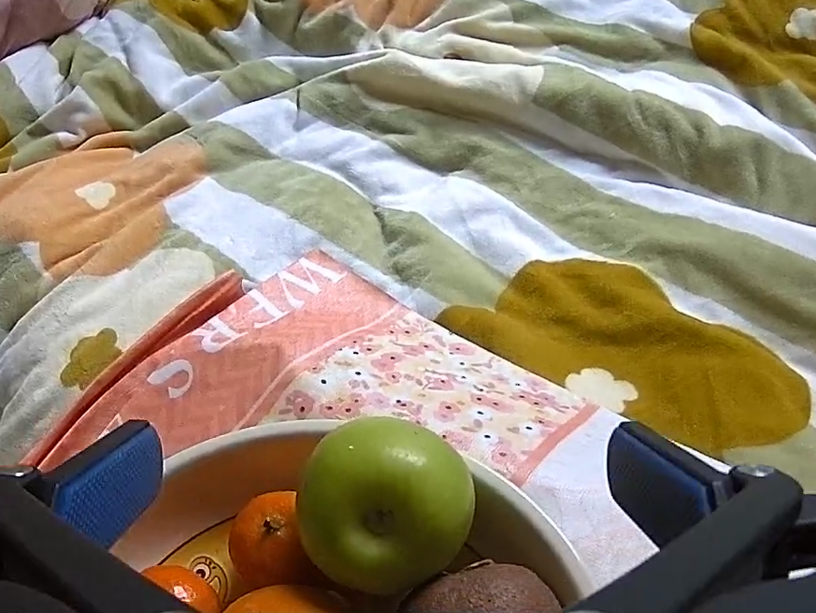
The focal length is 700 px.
If we cropped this photo down to only its left half, would the part of the bowl at (209,482) still be in it?
yes

Should someone behind the camera, looking the same way, grab the bowl at (209,482) with their left or right hand if they want to reach across their body?
right

